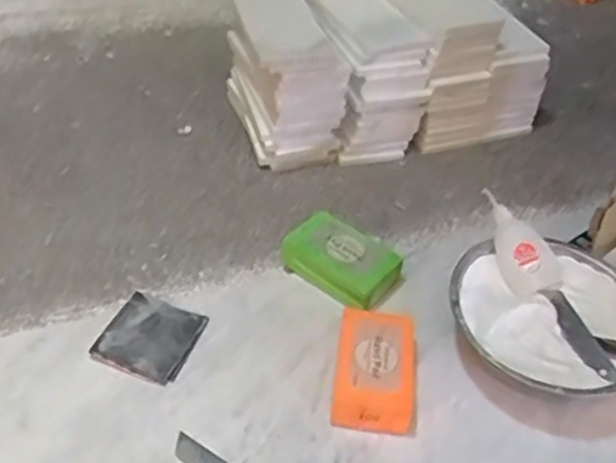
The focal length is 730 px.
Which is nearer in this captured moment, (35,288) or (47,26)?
(35,288)

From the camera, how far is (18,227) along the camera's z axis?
0.696 metres

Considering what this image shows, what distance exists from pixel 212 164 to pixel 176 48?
0.245 meters

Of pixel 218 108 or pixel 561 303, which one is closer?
pixel 561 303

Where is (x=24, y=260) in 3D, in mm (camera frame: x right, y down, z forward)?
(-256, 26, 663)

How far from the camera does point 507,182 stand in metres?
0.832

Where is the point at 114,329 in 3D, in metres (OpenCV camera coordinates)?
(-0.156, 0.080, 0.591)

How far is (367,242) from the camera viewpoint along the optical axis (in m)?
0.661

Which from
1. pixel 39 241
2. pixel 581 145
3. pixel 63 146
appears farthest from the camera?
pixel 581 145

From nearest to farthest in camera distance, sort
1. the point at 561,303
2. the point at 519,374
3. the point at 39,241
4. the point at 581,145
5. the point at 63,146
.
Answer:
the point at 519,374 < the point at 561,303 < the point at 39,241 < the point at 63,146 < the point at 581,145

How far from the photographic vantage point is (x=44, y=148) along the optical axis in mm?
784

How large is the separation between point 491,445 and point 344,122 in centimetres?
37.9

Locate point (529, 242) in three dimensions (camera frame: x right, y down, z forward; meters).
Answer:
(0.189, 0.009, 0.617)

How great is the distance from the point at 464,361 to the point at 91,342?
11.90 inches

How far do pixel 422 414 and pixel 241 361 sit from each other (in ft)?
0.490

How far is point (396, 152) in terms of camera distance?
0.810 meters

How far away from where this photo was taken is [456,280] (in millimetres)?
589

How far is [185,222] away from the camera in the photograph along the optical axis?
706mm

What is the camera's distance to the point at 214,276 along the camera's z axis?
665 millimetres

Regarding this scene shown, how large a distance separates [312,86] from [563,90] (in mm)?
410

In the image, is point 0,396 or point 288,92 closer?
point 0,396

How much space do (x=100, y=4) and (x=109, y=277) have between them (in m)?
0.519

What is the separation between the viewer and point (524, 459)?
1.781 ft
